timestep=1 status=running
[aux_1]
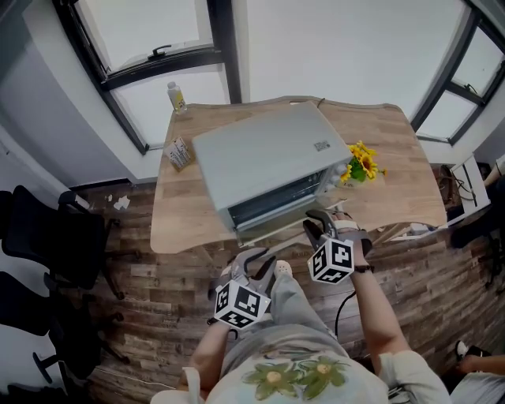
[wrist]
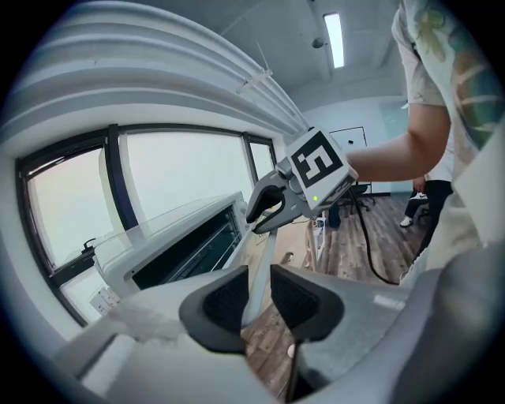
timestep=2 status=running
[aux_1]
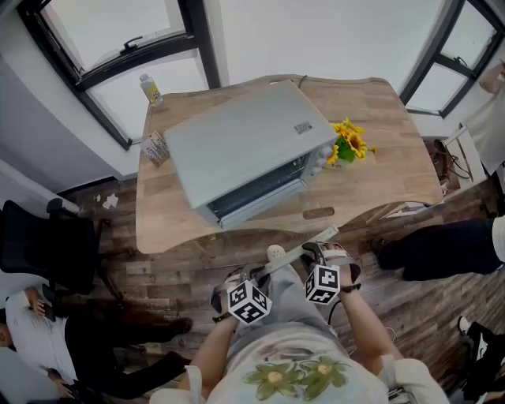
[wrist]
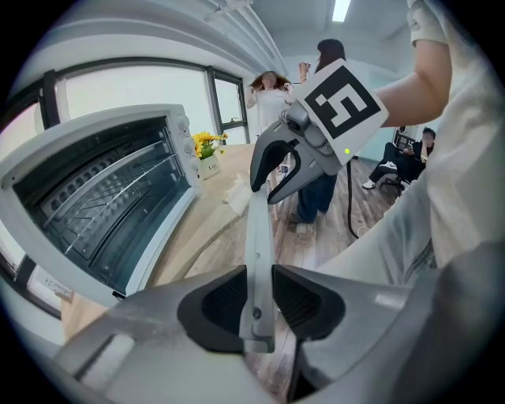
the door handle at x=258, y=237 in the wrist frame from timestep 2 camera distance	13.5 centimetres
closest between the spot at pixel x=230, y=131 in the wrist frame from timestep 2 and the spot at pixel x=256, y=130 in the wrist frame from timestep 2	the spot at pixel x=230, y=131 in the wrist frame from timestep 2
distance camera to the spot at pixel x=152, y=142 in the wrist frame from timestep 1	83.4 centimetres
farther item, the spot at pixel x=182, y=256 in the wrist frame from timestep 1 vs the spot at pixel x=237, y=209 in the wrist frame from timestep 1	the spot at pixel x=237, y=209 in the wrist frame from timestep 1
